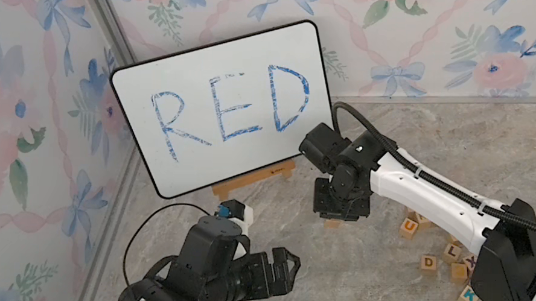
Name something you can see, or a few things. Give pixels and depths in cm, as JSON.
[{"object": "wooden letter block D", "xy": [428, 261], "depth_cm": 91.5}, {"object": "wooden letter block U", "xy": [408, 228], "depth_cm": 96.4}]
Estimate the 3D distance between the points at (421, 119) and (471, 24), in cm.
26.7
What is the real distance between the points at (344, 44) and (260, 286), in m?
0.685
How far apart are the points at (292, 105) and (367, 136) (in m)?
0.354
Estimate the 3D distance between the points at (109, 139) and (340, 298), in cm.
67.4
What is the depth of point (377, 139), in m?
0.665
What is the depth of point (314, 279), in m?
0.919
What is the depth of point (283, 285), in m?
0.649
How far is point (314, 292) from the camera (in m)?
0.902
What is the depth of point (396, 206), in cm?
103.2
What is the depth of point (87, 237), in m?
1.001
